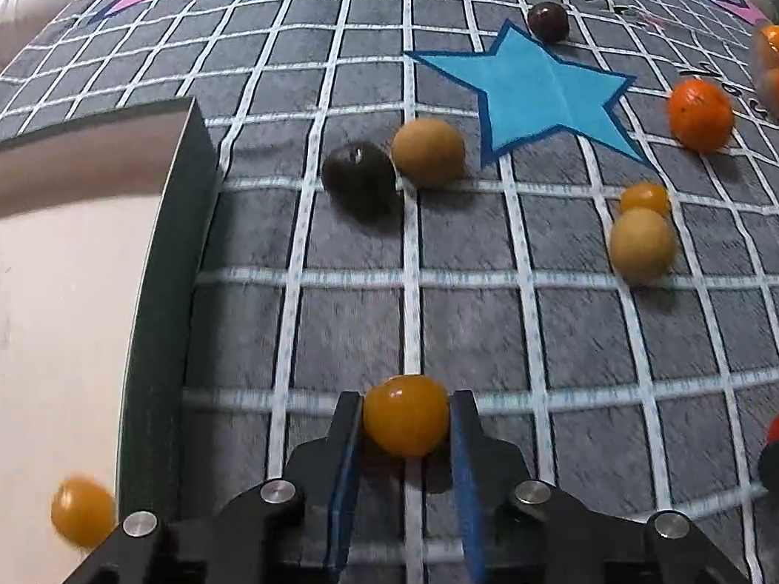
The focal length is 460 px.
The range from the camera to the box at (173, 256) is 0.129 m.
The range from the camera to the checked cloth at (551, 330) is 0.145 m.
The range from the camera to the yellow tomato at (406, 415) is 0.111 m.
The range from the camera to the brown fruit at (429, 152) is 0.159 m.
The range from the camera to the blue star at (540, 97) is 0.206 m.
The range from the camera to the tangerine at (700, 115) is 0.179 m.
